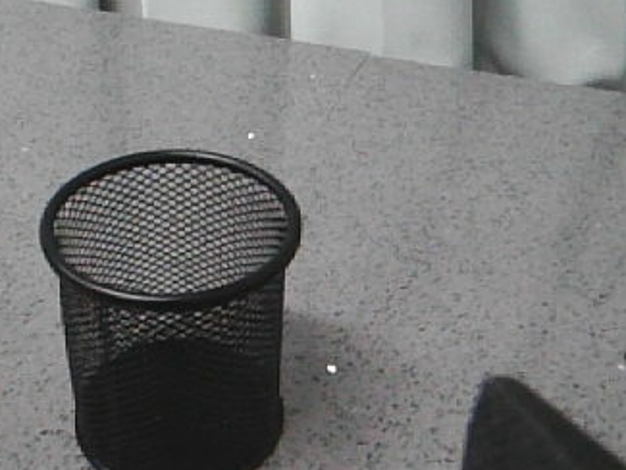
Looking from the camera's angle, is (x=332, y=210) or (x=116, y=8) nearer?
(x=332, y=210)

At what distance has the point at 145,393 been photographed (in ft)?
1.039

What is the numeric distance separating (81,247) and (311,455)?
11.7 cm

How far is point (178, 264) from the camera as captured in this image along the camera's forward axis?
0.379 metres

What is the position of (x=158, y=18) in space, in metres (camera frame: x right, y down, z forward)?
(-0.117, -0.165, 0.705)

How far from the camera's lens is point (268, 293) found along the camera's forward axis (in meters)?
0.310

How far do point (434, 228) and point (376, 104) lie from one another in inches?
5.19

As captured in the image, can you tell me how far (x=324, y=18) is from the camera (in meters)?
0.668

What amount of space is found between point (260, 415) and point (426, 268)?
5.57 inches

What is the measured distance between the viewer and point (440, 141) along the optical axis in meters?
0.557

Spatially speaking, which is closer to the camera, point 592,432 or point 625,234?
point 592,432

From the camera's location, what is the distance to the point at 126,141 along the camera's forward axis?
1.799 ft

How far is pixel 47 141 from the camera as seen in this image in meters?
0.546

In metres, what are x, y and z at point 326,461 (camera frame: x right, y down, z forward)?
(0.005, 0.085, 0.361)

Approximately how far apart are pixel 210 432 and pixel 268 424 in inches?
1.16

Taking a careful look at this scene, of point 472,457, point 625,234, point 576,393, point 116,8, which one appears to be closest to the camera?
point 472,457

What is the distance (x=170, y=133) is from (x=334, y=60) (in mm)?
142

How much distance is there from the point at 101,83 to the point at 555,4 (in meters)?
0.310

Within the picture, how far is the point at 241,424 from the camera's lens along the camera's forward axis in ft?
1.119

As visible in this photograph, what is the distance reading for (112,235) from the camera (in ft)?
1.176

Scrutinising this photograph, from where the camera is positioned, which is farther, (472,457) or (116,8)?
(116,8)

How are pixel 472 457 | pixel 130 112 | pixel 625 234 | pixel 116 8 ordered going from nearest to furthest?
pixel 472 457
pixel 625 234
pixel 130 112
pixel 116 8

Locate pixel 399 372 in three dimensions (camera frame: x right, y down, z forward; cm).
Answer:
(3.6, 5.7, 40.1)
